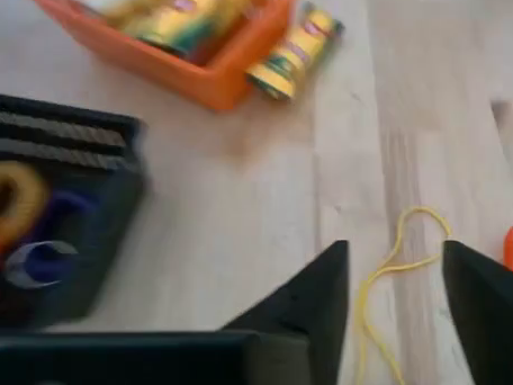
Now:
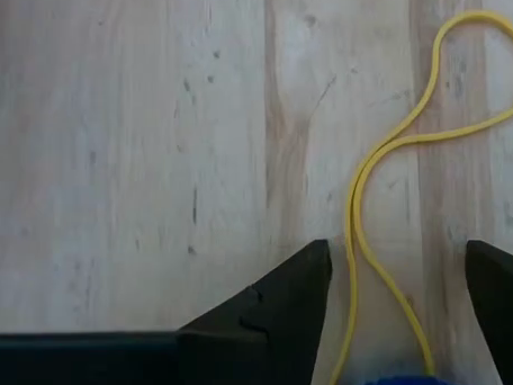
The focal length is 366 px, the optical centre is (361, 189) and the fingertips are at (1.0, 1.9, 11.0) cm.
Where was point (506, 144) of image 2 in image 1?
[436, 272]
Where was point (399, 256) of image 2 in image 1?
[386, 336]
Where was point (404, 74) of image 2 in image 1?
[384, 237]
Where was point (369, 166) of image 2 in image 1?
[369, 283]
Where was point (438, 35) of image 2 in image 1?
[400, 219]
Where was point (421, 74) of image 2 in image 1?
[392, 238]
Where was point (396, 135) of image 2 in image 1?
[382, 267]
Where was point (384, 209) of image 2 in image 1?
[377, 309]
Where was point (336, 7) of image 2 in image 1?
[351, 202]
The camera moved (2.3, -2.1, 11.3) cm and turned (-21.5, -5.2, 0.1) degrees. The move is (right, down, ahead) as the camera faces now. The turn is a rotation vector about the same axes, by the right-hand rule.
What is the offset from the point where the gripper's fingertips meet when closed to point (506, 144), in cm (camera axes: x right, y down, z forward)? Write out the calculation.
Match in image 1: (436, 272)
Lens distortion: small
Without the rotation = (436, 272) rotated by (21.5, 5.2, -0.1) degrees = (470, 133)
Shift in x = 470 − 506 = -36 px
Pixels from centre = 470 − 361 = 109 px
Depth = (focal length × move right − pixels from centre × move ahead) ÷ shift = (366 × 2.3 − 109 × 11.3) ÷ (-36) = (841.8 − 1231.7) ÷ (-36) = -389.9 ÷ (-36) = 10.8 cm
Right of the camera = (x − centre x) × depth ÷ focal length = (506 − 361) × 10.8 ÷ 366 = 4.3 cm
Down from the camera = (y − centre y) × depth ÷ focal length = (144 − 189) × 10.8 ÷ 366 = -1.3 cm
From the fingertips = (right, down, depth) − fingertips = (4.3, -1.3, 10.8) − (1.0, 1.9, 11.0) = (3.3, -3.2, -0.2) cm
Between the fingers? no
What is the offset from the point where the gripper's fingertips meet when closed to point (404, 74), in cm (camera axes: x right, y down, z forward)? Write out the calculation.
Match in image 1: (384, 237)
Lens distortion: small
Without the rotation = (384, 237) rotated by (21.5, 5.2, -0.1) degrees = (419, 97)
Shift in y = 97 − 74 = 23 px
Pixels from centre = 97 − 189 = -92 px
Depth = (focal length × move down − pixels from centre × move ahead) ÷ shift = (366 × (-2.1) − (-92) × 11.3) ÷ 23 = (-768.6 − (-1039.6)) ÷ 23 = 271 ÷ 23 = 11.8 cm
Right of the camera = (x − centre x) × depth ÷ focal length = (404 − 361) × 11.8 ÷ 366 = 1.4 cm
Down from the camera = (y − centre y) × depth ÷ focal length = (74 − 189) × 11.8 ÷ 366 = -3.7 cm
From the fingertips = (right, down, depth) − fingertips = (1.4, -3.7, 11.8) − (1.0, 1.9, 11.0) = (0.4, -5.6, 0.8) cm
Between the fingers? no
